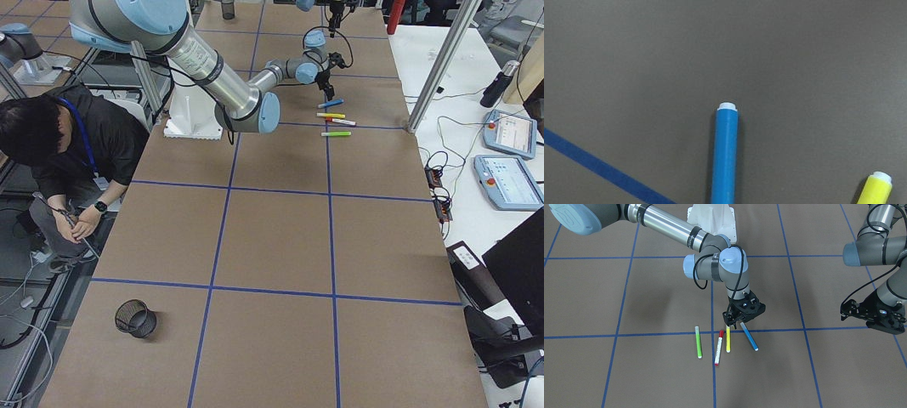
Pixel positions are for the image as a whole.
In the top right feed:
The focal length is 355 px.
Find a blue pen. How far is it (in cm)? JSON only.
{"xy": [725, 187], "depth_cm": 23.4}
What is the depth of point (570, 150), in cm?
25.8
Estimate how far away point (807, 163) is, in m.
0.246
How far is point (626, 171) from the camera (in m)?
0.251
